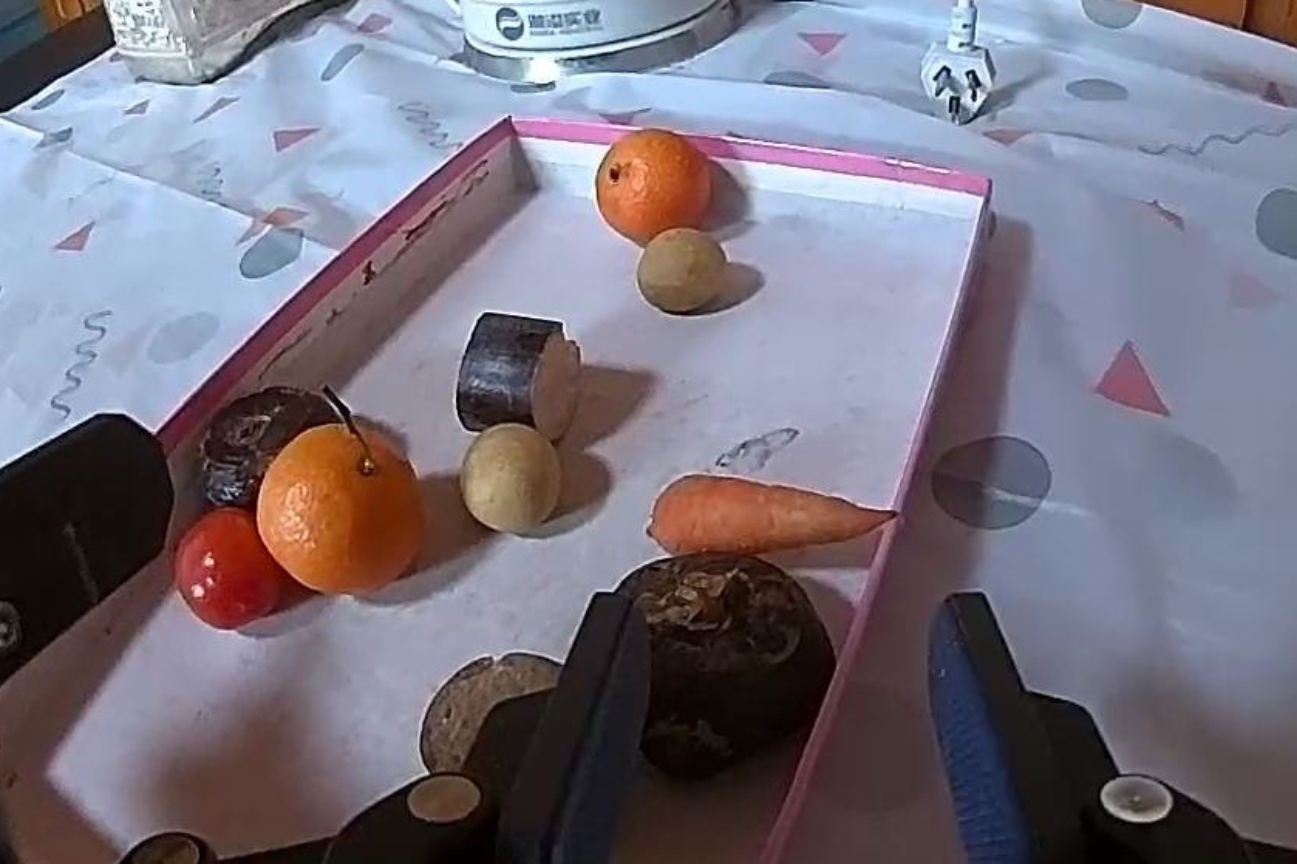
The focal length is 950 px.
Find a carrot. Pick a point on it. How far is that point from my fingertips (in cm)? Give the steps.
Where the fingertips would meet: pixel (793, 625), depth ≈ 12.9 cm
Carrot: pixel (770, 515), depth ≈ 21.4 cm
Forward = object depth - fingertip depth = 21.4 - 12.9 = 8.5 cm
Right of the fingertips ≈ -0.4 cm
Down from the fingertips ≈ -0.2 cm
Total distance = sqrt(forward^2 + right^2 + down^2) = sqrt(8.5^2 + (-0.4)^2 + (-0.2)^2) = 8.5 cm
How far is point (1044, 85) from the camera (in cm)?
43.5
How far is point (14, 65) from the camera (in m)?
0.63
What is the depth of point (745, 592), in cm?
18.6
